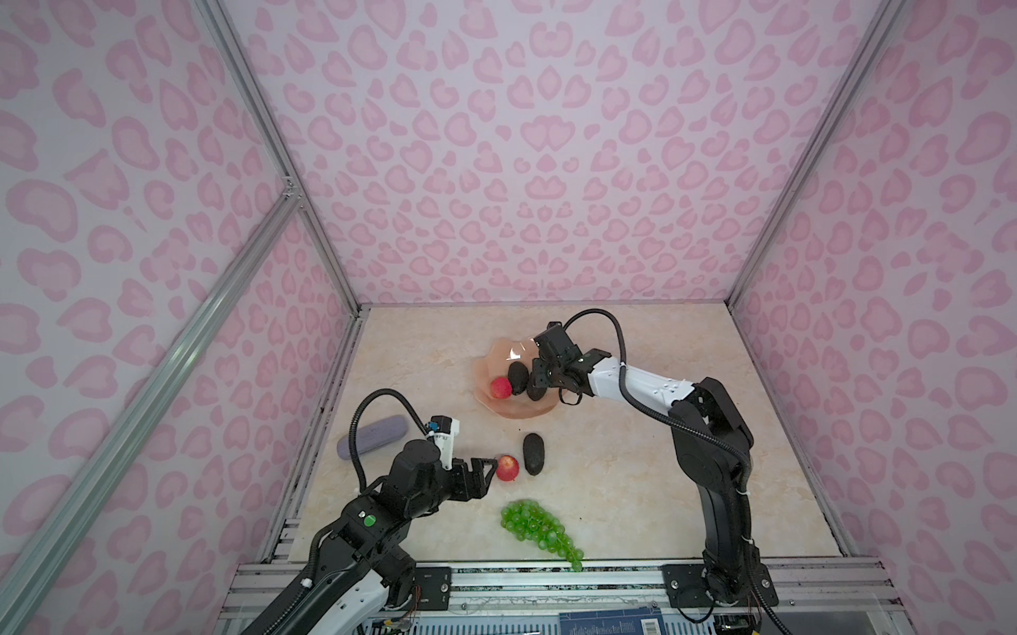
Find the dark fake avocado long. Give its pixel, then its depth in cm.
(518, 374), 102.5 cm
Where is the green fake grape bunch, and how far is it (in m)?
(524, 518), 0.794 m
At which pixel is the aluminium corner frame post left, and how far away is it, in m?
(337, 263), 1.132 m
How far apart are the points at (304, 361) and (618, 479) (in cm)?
82.9
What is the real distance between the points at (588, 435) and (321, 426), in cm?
66.6
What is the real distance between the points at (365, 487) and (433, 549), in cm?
29.2
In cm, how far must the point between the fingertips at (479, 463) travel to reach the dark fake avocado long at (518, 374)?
29.7
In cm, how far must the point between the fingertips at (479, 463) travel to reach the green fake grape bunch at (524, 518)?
14.5
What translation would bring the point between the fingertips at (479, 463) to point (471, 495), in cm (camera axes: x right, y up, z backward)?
-0.3, -2.2, 10.4
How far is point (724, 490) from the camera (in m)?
0.545
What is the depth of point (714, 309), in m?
1.227
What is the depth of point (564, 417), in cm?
98.7
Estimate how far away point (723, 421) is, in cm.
57.3
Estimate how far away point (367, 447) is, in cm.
91.0
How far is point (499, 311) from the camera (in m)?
1.225
